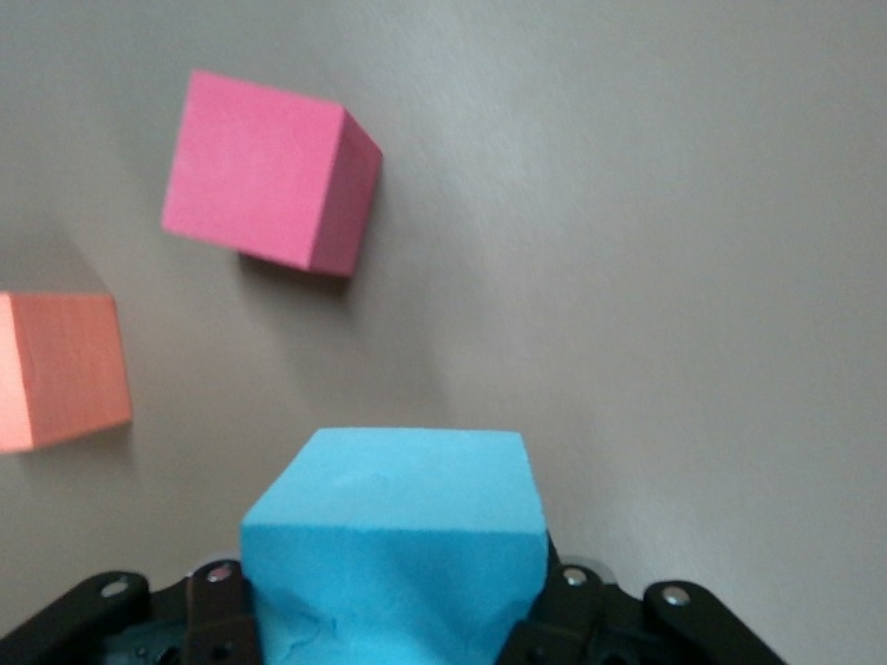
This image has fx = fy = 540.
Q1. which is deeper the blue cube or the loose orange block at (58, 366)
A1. the loose orange block

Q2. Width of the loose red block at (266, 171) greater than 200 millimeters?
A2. no

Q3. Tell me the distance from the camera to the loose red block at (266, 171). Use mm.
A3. 195 millimeters

